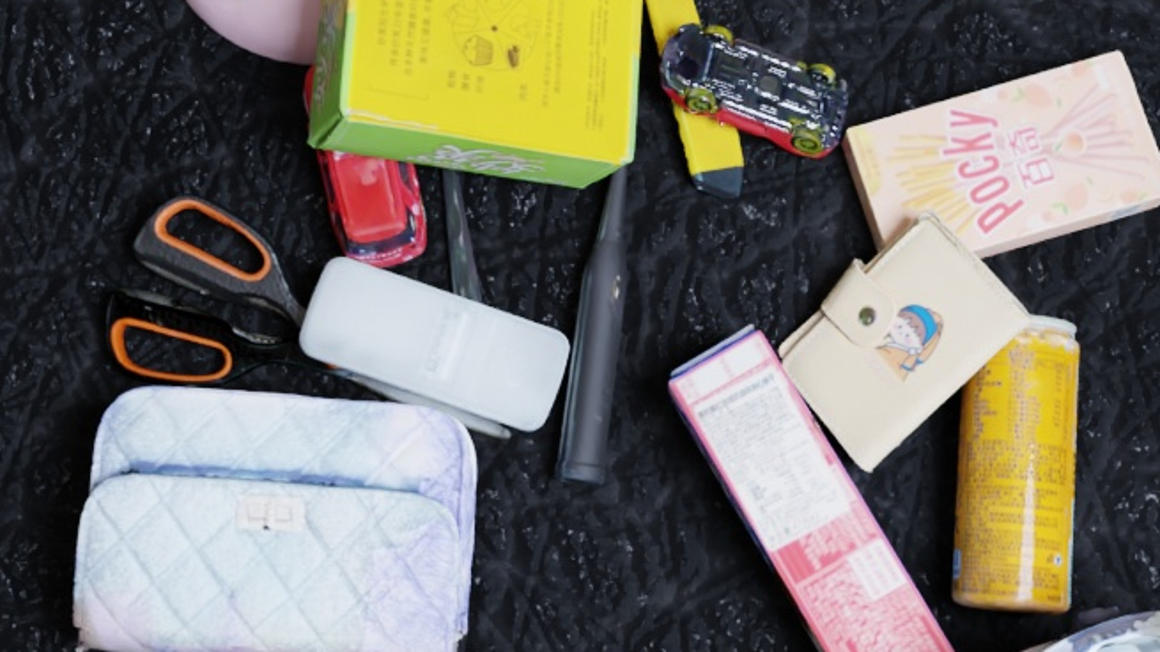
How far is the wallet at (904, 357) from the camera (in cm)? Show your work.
Endpoints: (815, 414), (981, 259)
Physical size: about 11.6 cm
Apparent size = sqrt((981 - 815)^2 + (414 - 259)^2) = 227 px
Focal length: about 1630 px
Distance = focal length * physical size / apparent size = 1630 * 11.6 / 227 = 83.3 cm
